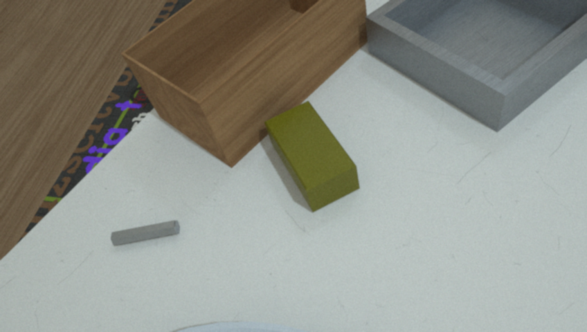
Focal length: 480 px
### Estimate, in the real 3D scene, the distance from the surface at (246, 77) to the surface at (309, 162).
6 centimeters.

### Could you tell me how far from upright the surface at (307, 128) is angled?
90°.

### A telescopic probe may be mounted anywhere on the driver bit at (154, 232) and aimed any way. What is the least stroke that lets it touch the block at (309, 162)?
7 centimeters.

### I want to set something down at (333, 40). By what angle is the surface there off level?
90°.

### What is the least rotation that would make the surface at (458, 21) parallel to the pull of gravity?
90°.

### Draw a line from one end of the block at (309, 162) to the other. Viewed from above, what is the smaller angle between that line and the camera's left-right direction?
65°.

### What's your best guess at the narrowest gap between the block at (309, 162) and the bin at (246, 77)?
1 centimeter.

